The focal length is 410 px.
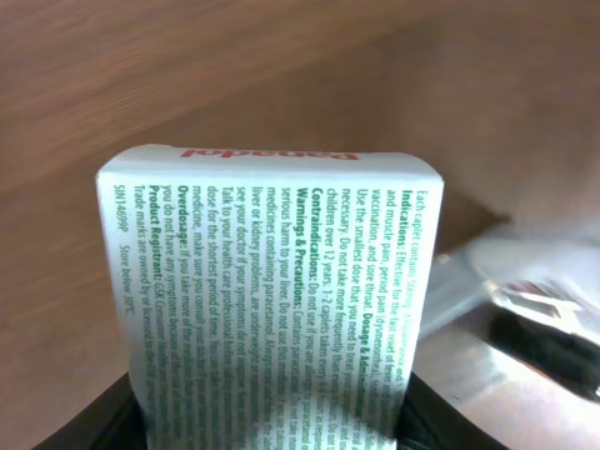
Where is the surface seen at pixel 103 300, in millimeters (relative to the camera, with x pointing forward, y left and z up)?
(287, 144, -55)

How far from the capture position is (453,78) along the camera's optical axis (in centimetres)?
31.5

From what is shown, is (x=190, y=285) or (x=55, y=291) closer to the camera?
(x=190, y=285)

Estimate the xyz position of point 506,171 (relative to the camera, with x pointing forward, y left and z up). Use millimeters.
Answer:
(323, -159, 41)

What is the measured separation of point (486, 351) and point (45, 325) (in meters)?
0.34

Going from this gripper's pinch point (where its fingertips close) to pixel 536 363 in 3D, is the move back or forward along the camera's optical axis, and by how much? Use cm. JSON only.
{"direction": "forward", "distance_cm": 17.3}

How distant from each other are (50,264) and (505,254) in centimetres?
34.2

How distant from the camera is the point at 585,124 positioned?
33.0 cm

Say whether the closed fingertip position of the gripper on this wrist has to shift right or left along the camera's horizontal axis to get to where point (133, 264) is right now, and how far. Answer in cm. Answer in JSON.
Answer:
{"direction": "left", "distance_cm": 1.9}

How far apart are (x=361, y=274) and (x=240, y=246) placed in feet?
0.06

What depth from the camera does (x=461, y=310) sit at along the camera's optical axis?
1.056 ft

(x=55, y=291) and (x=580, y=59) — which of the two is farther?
(x=580, y=59)

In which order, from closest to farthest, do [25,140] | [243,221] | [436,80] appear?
[243,221] → [25,140] → [436,80]

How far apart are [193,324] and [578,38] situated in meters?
0.38

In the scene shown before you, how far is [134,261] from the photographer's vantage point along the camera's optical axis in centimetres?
6.2

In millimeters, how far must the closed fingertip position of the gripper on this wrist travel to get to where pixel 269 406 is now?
24

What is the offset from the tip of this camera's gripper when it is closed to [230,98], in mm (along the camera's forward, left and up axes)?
(199, 44, 127)

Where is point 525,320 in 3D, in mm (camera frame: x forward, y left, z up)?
(300, -161, -69)

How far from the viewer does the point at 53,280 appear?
0.925 feet

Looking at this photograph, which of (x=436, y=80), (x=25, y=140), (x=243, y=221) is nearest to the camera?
(x=243, y=221)

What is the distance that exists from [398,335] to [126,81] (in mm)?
286

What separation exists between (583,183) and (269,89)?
0.837 feet

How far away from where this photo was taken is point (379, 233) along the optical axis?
6.2 centimetres

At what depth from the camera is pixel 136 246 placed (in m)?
0.06

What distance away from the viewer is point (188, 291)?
0.06 metres

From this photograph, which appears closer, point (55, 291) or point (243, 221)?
point (243, 221)

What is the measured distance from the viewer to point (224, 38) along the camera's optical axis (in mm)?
292
